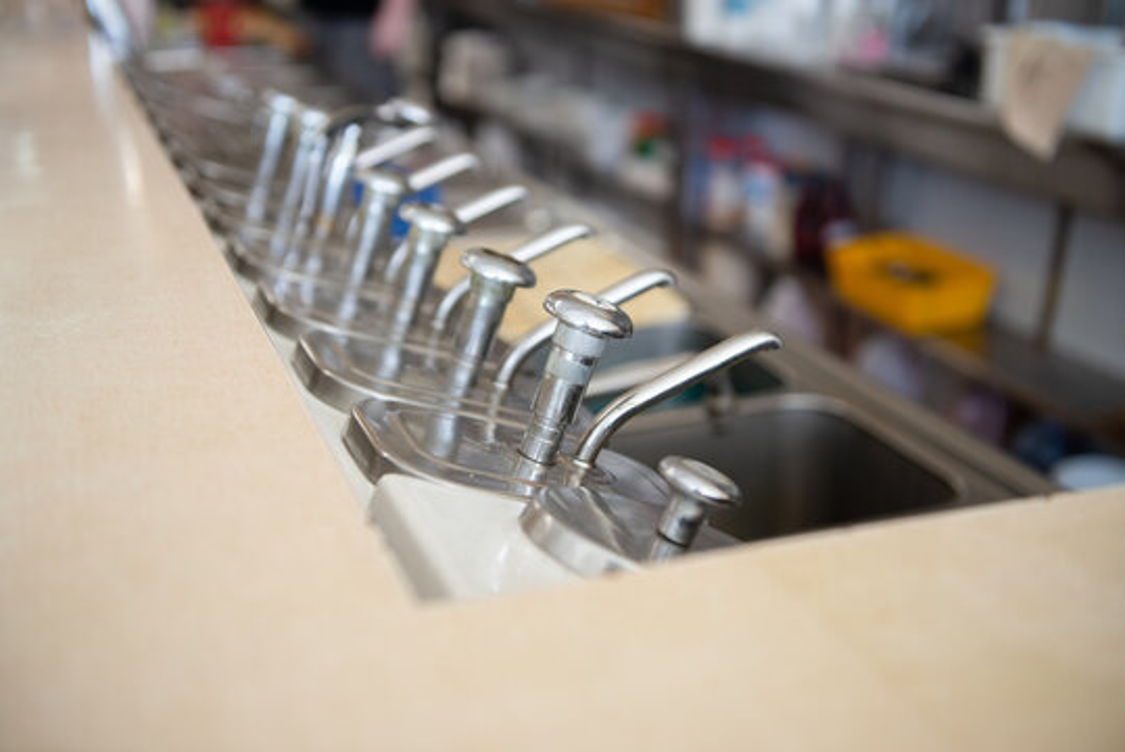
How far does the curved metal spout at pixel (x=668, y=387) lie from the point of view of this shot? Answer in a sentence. The curved metal spout at pixel (x=668, y=387) sits about 1.01 metres away.
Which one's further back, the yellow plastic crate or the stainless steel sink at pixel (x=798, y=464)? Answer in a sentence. The farther one is the yellow plastic crate.
